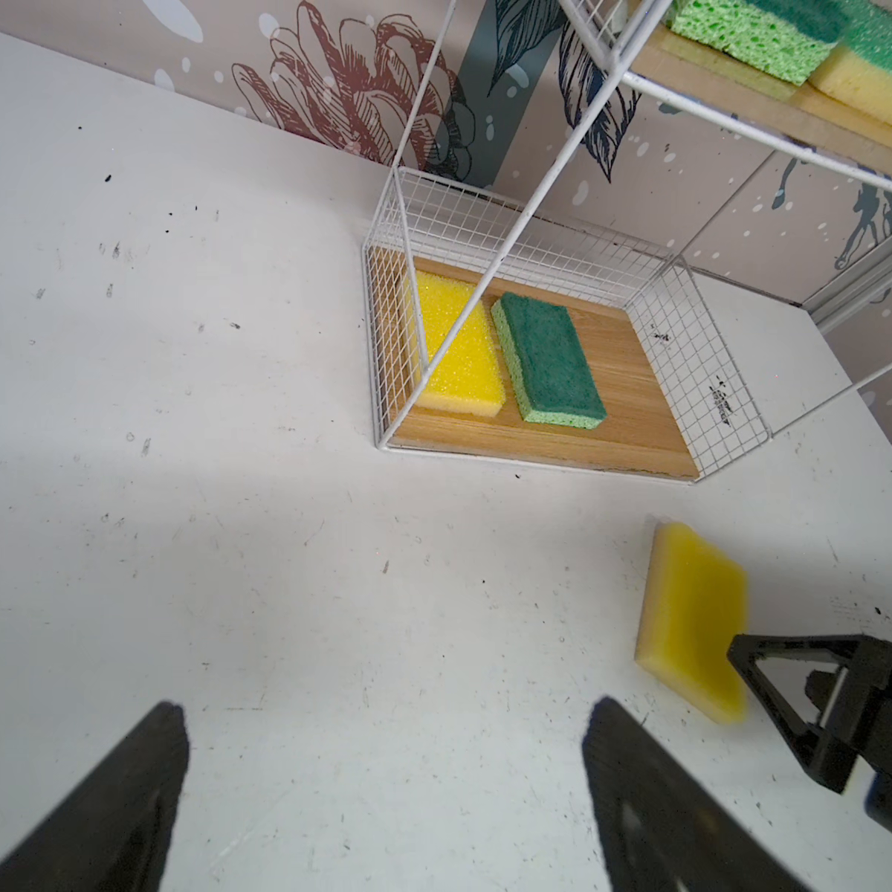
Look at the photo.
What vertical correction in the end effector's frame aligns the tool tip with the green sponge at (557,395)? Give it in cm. For the arm to point straight at the green sponge at (557,395), its up/down shift in the gripper's frame is 6.3 cm down.
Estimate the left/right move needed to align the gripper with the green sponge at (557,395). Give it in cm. About 14.1 cm to the right, I think.
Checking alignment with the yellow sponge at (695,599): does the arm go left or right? Pretty sure it's right.
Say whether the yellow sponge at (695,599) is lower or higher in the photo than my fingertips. In the photo, the yellow sponge at (695,599) appears higher than the fingertips.
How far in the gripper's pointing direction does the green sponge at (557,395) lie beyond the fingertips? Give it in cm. 30.2 cm forward.
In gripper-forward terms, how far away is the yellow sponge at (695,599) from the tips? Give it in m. 0.207 m.
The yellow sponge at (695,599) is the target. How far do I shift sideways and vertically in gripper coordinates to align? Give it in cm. Go 22.6 cm to the right and 17.1 cm down.
